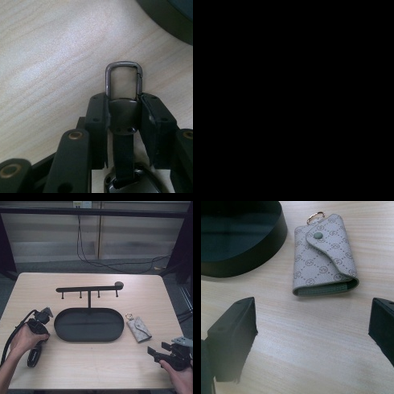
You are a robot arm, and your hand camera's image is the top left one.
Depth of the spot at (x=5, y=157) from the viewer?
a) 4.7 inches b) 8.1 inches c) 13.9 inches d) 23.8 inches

a)

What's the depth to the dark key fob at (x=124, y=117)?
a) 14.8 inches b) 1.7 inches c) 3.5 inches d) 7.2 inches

c)

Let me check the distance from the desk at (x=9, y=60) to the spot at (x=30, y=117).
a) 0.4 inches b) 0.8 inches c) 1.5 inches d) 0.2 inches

c)

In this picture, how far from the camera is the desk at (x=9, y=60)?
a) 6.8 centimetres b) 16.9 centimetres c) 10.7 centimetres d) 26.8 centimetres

c)

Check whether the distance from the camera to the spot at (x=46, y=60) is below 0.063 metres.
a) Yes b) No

b)

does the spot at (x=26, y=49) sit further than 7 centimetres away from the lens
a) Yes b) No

a)

